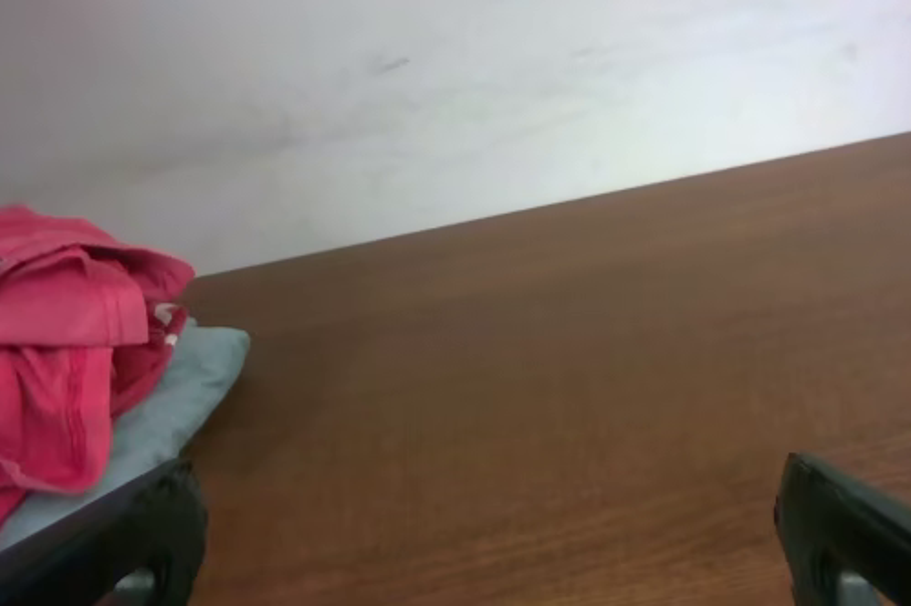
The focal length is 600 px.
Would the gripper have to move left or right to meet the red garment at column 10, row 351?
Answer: left
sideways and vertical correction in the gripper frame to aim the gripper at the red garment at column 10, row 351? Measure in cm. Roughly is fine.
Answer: 24 to the left / 9 down
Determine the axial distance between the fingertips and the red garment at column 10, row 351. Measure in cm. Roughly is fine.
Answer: 17
